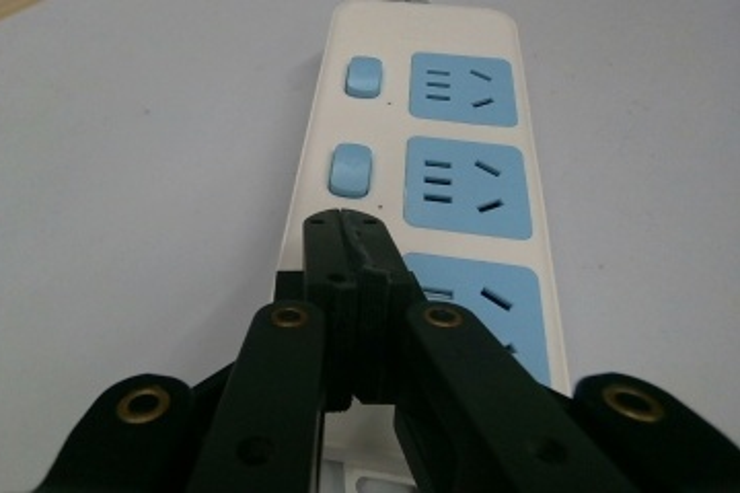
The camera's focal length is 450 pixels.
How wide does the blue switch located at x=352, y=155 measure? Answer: 11 millimetres
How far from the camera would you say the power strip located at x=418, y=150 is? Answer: 136 millimetres
